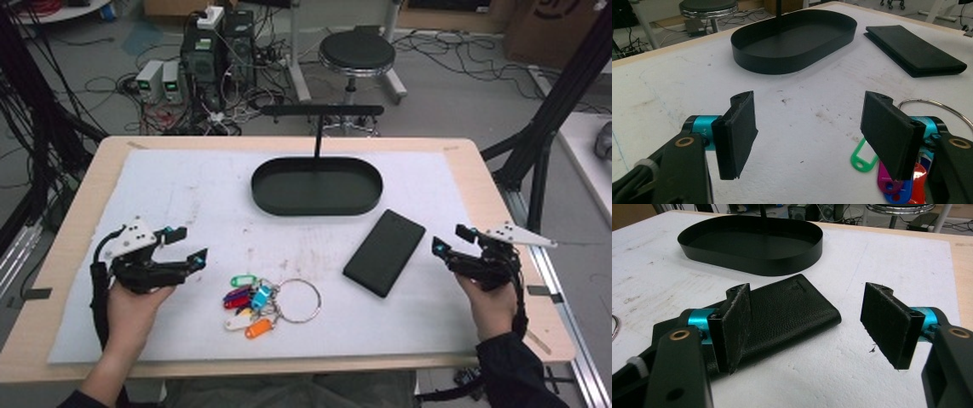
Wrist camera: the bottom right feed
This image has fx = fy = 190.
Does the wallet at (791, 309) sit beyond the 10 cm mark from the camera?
Yes.
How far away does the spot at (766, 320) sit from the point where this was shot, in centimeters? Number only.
19.6
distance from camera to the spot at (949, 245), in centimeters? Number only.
30.4
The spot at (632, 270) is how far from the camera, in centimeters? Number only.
34.2
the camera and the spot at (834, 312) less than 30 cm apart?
Yes.
